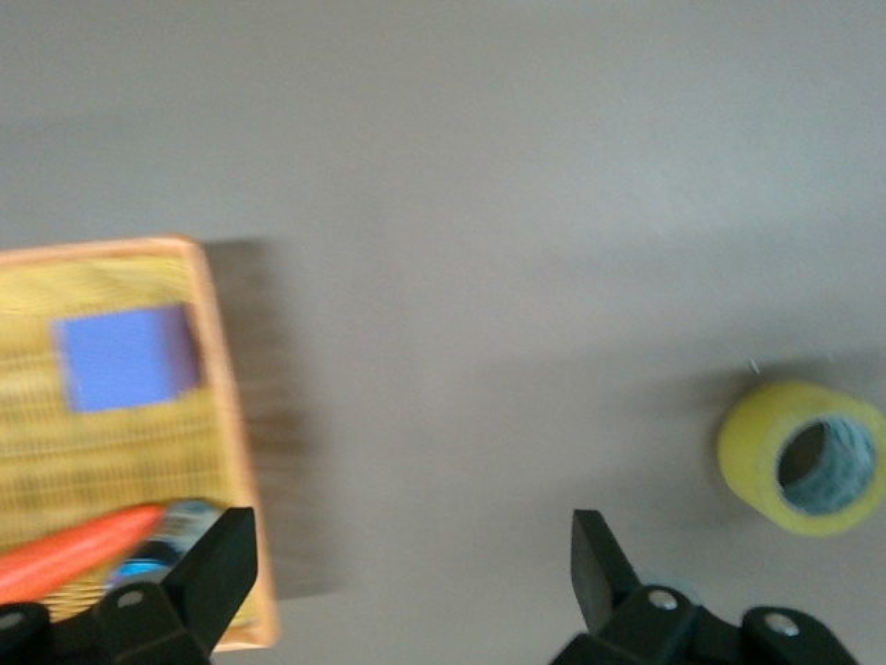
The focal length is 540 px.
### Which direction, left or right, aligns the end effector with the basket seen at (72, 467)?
Going by the photo, left.

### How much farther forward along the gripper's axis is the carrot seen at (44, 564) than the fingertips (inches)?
8.4 in.

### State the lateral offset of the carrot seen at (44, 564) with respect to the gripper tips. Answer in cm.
Should be 28.4 cm left.

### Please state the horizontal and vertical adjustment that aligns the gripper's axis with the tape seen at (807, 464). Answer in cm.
You'd move 29.7 cm right and 6.1 cm down.

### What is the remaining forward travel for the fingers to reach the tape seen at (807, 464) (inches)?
10.0 in along the approach axis.

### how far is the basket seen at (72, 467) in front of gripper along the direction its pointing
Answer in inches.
I'd say 9.4 in.

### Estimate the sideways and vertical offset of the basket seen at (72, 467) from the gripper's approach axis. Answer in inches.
Move 11.0 in left and 2.3 in down.

